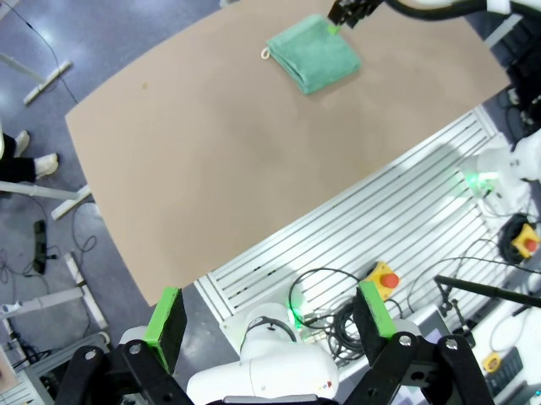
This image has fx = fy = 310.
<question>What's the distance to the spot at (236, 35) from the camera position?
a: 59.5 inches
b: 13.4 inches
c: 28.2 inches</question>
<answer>c</answer>
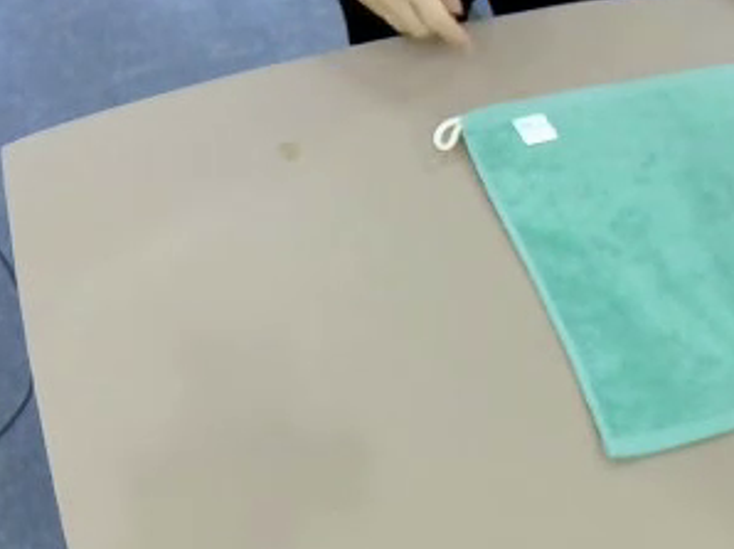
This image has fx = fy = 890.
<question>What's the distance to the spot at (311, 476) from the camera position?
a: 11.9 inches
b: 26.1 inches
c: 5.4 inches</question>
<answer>b</answer>
